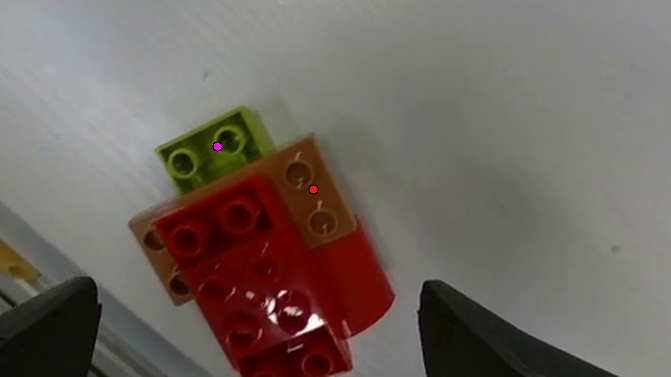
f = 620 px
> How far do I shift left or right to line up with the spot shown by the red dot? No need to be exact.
right: 15 mm
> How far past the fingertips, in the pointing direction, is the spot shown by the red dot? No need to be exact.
40 mm
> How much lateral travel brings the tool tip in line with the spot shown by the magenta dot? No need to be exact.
left: 13 mm
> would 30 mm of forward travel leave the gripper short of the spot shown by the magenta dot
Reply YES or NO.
YES
